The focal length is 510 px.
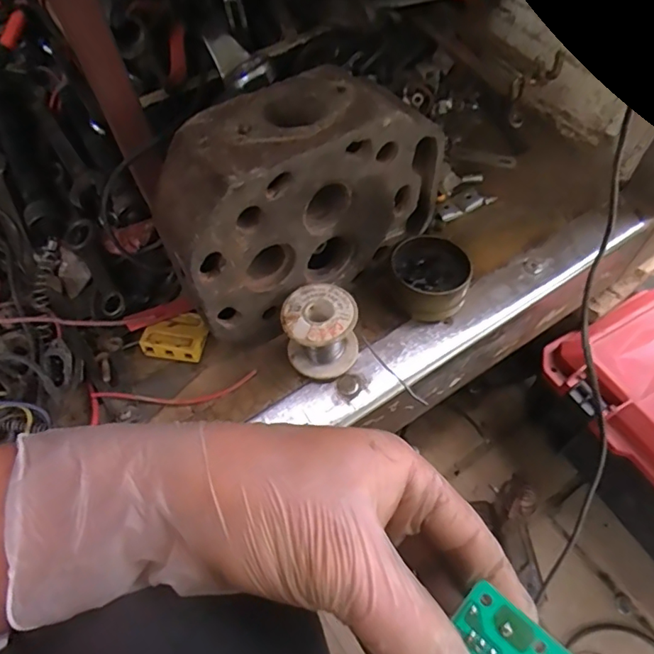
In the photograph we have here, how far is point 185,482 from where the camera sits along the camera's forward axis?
165 mm

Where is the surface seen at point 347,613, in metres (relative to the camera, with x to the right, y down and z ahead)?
(0.006, 0.085, 0.153)

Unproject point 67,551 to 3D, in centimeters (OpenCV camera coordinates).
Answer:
(-8.1, 7.1, 16.2)

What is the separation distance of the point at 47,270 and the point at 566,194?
46.5cm

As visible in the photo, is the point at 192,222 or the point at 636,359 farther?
the point at 636,359

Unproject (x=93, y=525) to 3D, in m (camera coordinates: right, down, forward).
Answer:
(-0.073, 0.062, 0.161)

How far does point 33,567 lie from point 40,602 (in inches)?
0.43

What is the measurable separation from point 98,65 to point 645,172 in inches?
18.23

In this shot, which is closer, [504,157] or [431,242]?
[431,242]

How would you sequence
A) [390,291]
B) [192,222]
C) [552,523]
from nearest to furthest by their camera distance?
[192,222] → [390,291] → [552,523]

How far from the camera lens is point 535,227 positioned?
47.2cm

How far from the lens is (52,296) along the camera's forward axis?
417mm

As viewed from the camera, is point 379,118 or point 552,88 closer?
point 379,118

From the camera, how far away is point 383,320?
43.1cm

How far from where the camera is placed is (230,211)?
0.30m

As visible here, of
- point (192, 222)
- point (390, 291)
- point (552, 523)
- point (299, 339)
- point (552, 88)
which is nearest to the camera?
point (192, 222)

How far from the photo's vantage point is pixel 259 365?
1.351 ft

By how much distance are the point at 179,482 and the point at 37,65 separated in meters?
0.57

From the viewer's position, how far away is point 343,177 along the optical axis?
1.110 feet

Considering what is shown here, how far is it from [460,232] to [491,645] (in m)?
0.37

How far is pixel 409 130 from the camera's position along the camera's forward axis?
34.2 cm

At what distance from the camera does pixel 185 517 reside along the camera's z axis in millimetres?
163
